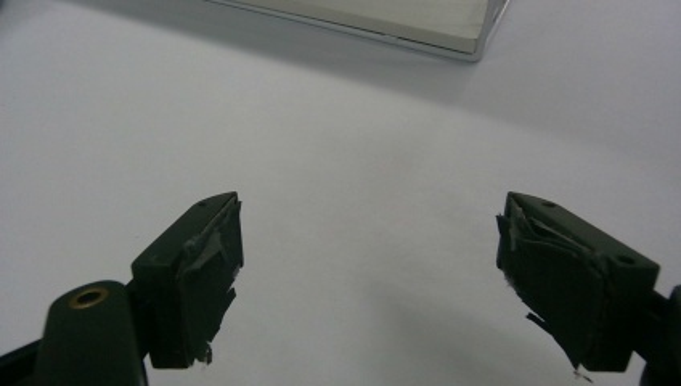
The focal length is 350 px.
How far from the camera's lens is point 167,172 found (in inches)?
7.68

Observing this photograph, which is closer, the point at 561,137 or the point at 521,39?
the point at 561,137

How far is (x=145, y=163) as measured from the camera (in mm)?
200

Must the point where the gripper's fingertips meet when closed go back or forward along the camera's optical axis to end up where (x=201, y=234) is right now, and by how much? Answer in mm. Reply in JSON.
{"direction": "back", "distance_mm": 37}

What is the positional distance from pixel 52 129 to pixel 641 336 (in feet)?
0.972

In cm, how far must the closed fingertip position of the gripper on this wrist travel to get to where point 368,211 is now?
5.8

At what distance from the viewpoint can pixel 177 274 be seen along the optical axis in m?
0.066

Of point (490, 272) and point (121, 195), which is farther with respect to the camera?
point (121, 195)

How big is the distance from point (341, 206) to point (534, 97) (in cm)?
13.0

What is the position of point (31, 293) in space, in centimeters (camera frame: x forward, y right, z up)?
(16.2, -14.4, -4.7)

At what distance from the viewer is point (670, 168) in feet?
0.549

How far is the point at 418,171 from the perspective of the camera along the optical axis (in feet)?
0.590

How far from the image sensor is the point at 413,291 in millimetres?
147

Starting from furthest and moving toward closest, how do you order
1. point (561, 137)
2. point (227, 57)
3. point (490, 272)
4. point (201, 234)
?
1. point (227, 57)
2. point (561, 137)
3. point (490, 272)
4. point (201, 234)

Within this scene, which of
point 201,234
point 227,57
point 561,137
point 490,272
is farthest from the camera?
point 227,57

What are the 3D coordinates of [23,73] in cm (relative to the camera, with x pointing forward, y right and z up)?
(25.9, -23.6, 8.9)

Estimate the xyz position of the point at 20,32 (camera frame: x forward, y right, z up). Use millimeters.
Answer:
(290, -266, 133)

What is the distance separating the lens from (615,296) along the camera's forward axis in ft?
0.205

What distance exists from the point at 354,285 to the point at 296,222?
1.66 inches

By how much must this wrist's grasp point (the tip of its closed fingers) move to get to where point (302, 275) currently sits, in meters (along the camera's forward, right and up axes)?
(0.043, -0.025, -0.030)

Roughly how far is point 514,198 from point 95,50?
0.316 metres

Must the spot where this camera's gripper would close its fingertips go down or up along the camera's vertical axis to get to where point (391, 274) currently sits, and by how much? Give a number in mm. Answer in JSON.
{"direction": "down", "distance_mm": 29}

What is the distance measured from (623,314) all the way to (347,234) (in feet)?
0.367

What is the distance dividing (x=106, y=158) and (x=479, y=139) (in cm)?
21.4

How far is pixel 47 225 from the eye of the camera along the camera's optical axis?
0.182 metres

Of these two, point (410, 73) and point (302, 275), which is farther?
point (410, 73)

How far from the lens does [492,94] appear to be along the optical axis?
0.670 feet
